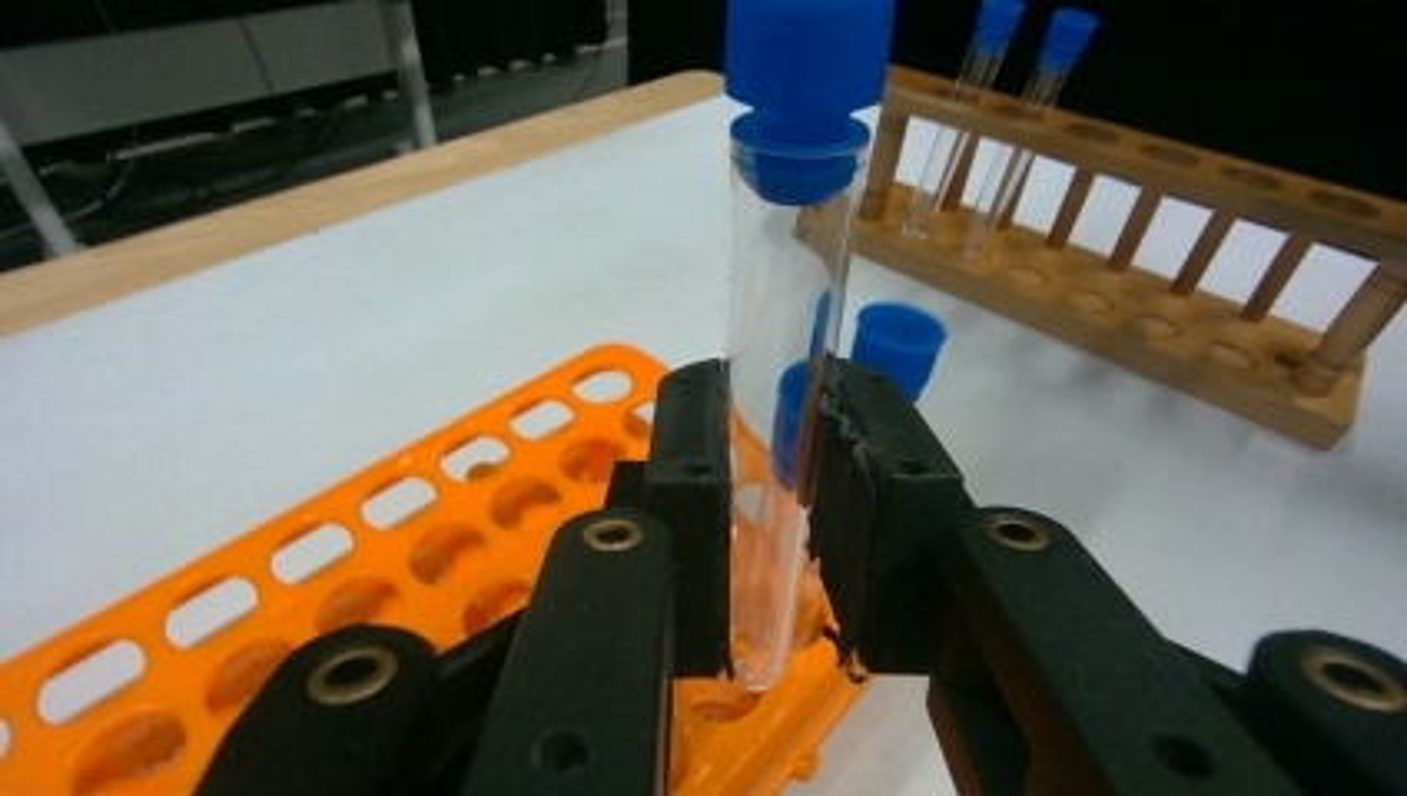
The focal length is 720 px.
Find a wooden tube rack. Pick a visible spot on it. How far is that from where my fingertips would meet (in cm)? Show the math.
Where the fingertips would meet: pixel (765, 447), depth ≈ 11.4 cm
Wooden tube rack: pixel (1275, 373), depth ≈ 29.9 cm
Forward = object depth - fingertip depth = 29.9 - 11.4 = 18.5 cm
Right of the fingertips ≈ 23.0 cm
Down from the fingertips ≈ -1.9 cm
Straight-line distance = √(forward² + right² + down²) = √(18.5² + 23.0² + (-1.9)²) = 29.6 cm
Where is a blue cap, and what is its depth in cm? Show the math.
Pixel: (900, 336)
Opposite edges: (859, 314), (935, 367)
Span in the image = √((935 - 859)² + (367 - 314)²) = 93 px
Real span ≈ 1.7 cm
Depth = focal length × real span / span in the image = 720 × 1.7 / 93 = 13.2 cm
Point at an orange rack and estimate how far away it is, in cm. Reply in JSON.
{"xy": [413, 548], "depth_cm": 17.1}
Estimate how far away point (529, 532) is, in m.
0.177
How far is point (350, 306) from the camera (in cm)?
32.4
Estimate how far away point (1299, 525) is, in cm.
25.6
